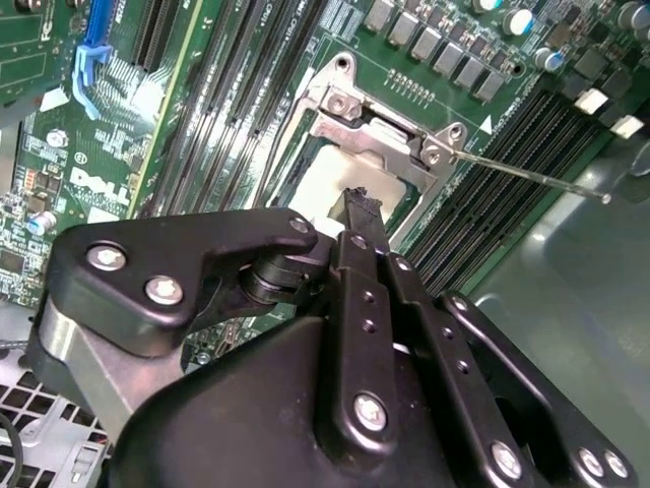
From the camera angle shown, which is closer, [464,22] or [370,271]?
[370,271]

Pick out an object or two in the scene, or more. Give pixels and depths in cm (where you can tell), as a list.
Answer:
- thin wire locking lever [527,176]
- cpu cover [381,127]: 16.3 cm

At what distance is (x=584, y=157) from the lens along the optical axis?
7.02 inches

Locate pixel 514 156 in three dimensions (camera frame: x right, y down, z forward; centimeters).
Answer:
(8.3, -3.7, 17.5)

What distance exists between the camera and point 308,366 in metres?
0.077

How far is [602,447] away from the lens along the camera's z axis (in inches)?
3.48

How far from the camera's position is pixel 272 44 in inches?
5.96

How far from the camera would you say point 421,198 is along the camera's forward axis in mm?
186

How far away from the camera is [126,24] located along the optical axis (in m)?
0.147

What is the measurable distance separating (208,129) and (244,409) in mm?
131

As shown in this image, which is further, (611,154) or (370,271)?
(611,154)

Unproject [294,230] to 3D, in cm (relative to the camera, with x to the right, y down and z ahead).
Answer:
(-0.8, -0.3, 11.3)

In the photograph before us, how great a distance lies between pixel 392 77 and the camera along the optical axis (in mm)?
160

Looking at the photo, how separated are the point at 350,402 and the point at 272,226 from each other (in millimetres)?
57

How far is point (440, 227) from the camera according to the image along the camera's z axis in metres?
0.195

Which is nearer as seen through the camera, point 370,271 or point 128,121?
point 370,271

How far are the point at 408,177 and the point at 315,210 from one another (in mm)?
43

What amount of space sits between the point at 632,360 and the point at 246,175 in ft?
0.531
